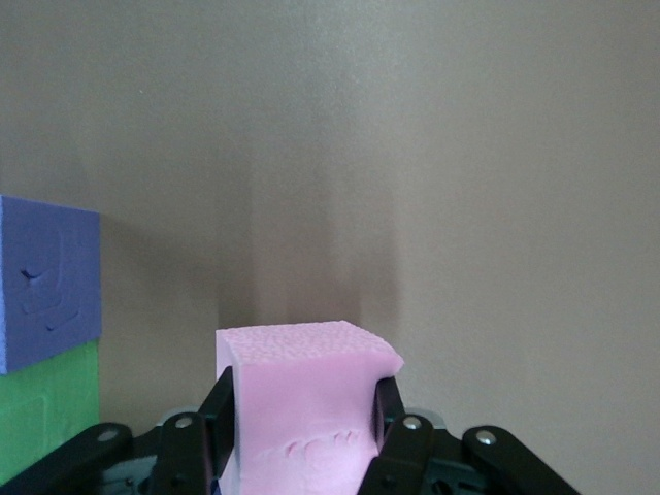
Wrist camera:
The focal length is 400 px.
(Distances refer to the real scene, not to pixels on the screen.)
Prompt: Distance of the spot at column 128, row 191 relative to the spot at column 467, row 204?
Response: 16.6cm

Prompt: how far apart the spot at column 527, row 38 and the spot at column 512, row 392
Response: 18.0cm

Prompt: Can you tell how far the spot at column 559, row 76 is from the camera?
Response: 20.3cm

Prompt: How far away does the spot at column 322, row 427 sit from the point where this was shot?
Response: 13.5cm

